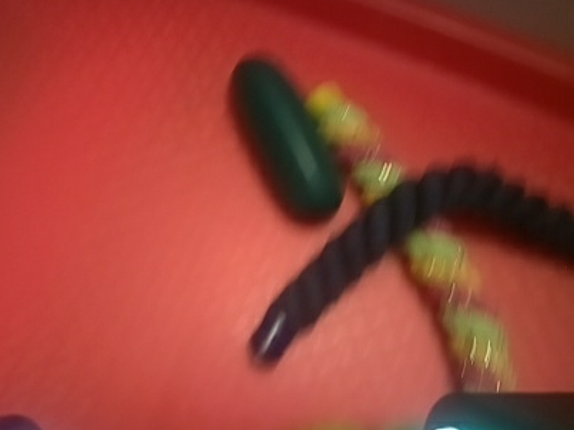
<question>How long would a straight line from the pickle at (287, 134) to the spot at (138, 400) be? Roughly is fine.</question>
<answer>4 inches</answer>
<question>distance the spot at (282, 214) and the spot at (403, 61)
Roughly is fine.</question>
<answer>4 inches</answer>
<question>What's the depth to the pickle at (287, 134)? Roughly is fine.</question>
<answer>7 inches</answer>
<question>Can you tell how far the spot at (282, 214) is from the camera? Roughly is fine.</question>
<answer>7 inches</answer>
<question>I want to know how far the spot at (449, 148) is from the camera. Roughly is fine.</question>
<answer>8 inches</answer>
